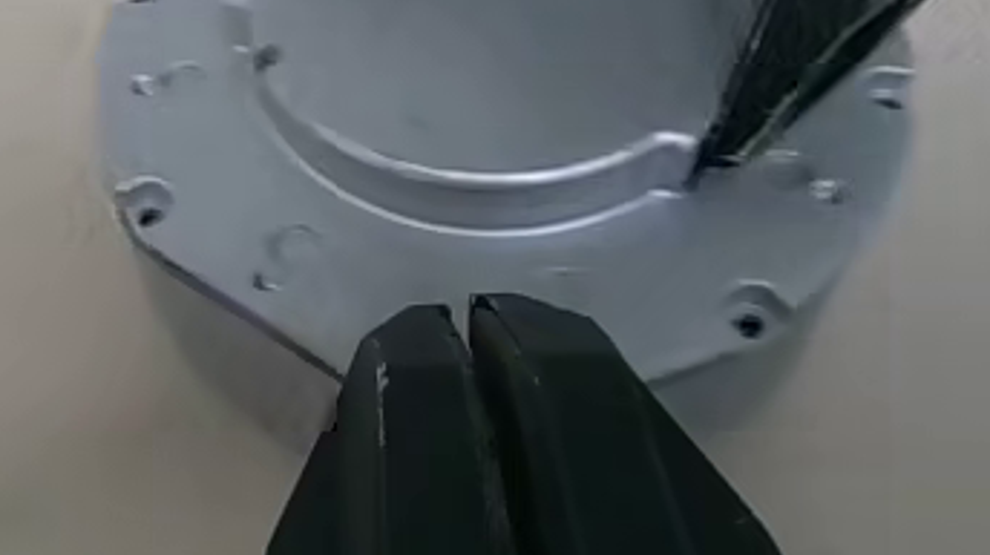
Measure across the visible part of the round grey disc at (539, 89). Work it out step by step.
True size ≈ 8.9 cm
Edges: (101, 77), (904, 99)
Size in the image = √((904 - 101)² + (99 - 77)²) = 803 px
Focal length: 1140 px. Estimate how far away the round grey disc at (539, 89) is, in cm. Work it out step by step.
Depth = focal length × true size / size in the image = 1140 × 8.9 / 803 = 12.6 cm
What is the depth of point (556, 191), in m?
0.12
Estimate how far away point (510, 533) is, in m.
0.07
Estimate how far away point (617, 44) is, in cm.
12.5
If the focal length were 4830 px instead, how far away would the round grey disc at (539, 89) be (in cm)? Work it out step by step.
Depth = focal length × true size / size in the image = 4830 × 8.9 / 803 = 53.5 cm
